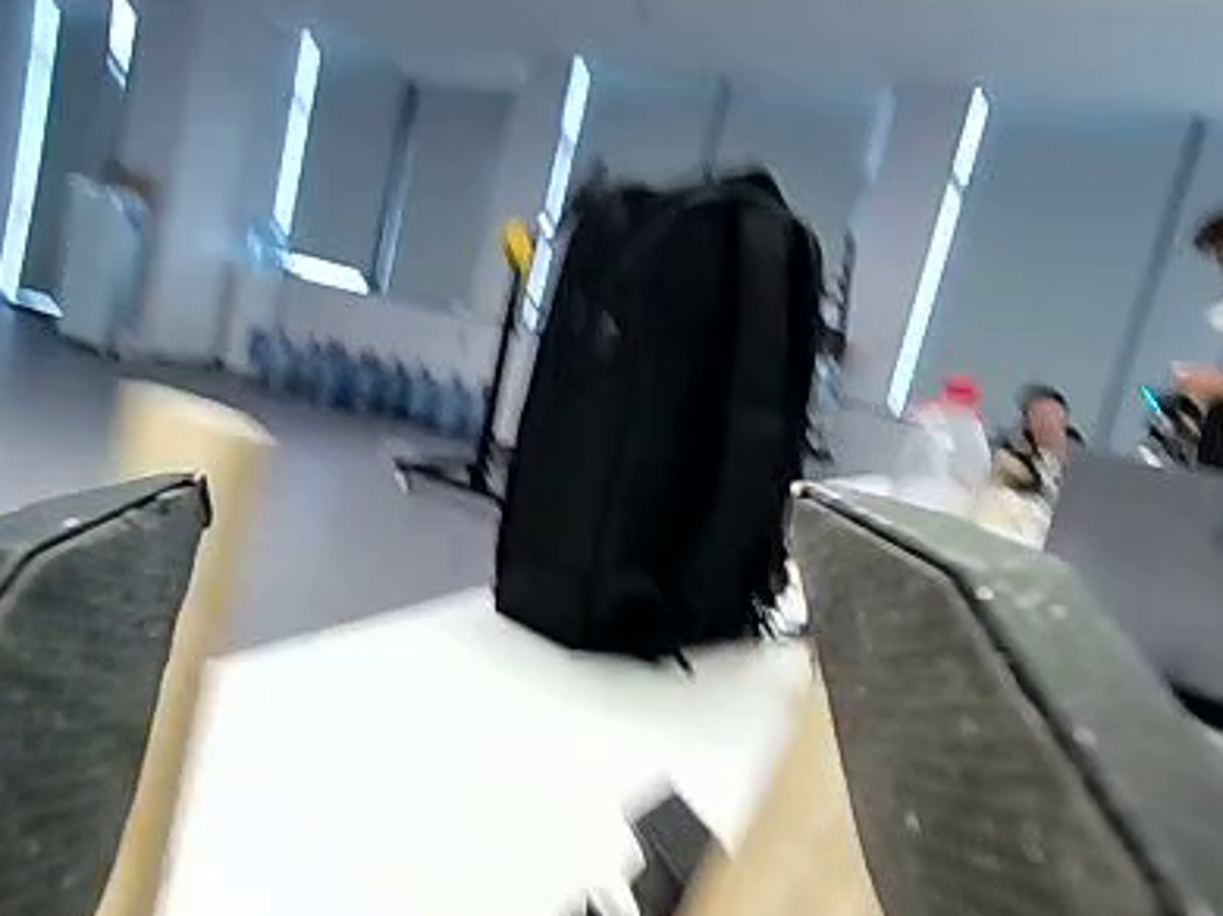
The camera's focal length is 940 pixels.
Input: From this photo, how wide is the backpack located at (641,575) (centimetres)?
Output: About 25.1 cm.
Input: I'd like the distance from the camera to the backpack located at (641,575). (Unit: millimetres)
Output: About 818 mm.
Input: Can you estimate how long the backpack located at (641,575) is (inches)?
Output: About 15.9 in.
